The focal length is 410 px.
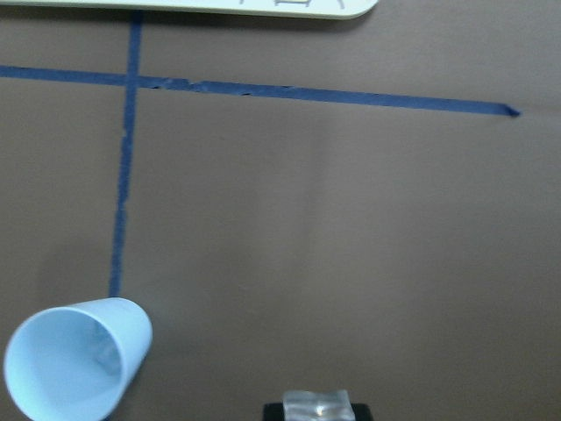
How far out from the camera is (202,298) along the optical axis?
1.098 ft

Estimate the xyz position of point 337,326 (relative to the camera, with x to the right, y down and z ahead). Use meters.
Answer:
(0.045, 0.096, 0.332)

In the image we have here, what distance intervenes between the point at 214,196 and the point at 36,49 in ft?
0.640

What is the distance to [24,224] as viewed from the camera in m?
0.339

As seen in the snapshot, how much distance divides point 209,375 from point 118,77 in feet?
0.849

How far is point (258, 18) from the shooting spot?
336 mm

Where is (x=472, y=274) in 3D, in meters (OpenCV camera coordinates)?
(0.155, 0.054, 0.330)

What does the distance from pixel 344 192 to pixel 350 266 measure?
0.061 meters

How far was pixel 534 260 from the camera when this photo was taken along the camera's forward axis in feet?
1.078

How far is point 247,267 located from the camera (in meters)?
0.334

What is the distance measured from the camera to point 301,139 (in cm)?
33.4

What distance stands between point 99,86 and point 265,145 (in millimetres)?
147

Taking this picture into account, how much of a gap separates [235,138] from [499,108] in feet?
0.712

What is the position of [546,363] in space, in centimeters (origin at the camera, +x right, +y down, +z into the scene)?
(21.5, 12.5, 32.7)

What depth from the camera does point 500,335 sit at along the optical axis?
0.328m

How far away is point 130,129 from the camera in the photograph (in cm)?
33.7

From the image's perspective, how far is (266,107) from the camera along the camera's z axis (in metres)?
0.335

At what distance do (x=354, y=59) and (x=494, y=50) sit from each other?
115mm
